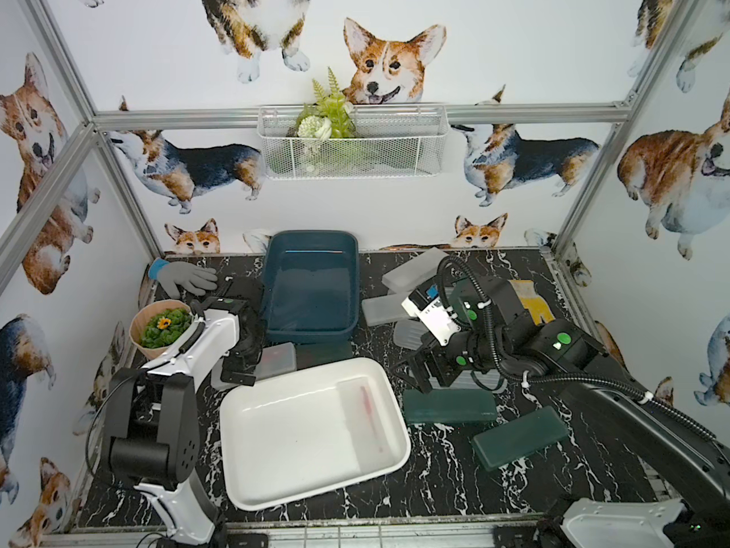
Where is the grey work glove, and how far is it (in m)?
(175, 275), 1.185 m
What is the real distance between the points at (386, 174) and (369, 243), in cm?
36.2
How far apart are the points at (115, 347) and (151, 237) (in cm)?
32.8
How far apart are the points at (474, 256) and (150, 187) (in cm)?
91.2
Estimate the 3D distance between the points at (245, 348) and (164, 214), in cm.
58.4
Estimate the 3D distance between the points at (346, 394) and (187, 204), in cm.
66.7
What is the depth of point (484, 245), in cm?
128.3
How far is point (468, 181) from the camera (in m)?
1.121
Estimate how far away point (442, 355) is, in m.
0.626
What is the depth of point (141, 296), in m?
1.198
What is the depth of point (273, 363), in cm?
96.1
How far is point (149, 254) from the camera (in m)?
1.229
